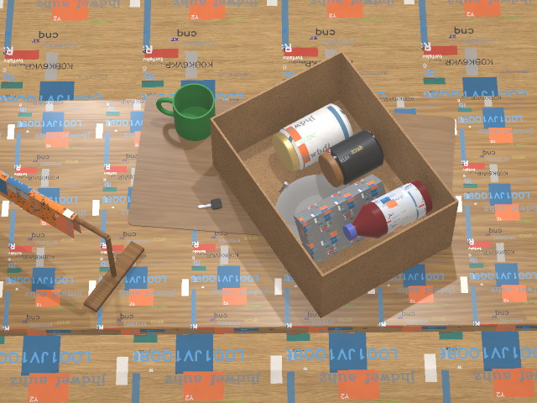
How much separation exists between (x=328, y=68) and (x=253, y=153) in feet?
0.752

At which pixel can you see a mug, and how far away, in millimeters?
[190,111], 3658 millimeters

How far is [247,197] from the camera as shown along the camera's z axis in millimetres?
3487

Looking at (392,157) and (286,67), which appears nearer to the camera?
(392,157)

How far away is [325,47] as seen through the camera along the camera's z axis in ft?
16.048

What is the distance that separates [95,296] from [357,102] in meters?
0.647

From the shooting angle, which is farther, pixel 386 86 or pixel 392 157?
pixel 386 86

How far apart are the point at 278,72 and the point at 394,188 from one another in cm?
134.2

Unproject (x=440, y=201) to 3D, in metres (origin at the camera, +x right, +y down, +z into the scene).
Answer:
(0.327, 0.001, 3.431)

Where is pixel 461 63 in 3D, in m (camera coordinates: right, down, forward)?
(0.520, -0.371, 4.863)

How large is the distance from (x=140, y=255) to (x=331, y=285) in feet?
1.321

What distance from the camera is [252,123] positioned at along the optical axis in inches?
139.77

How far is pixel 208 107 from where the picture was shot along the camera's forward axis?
3647 mm

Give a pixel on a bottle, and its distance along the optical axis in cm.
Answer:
(390, 211), 339.0 cm

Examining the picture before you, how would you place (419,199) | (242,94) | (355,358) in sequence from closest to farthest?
(419,199) → (355,358) → (242,94)

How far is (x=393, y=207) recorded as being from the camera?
11.132 feet

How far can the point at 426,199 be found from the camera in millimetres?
3416

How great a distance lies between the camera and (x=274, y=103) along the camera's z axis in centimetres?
353.8

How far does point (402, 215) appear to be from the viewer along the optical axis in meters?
3.399
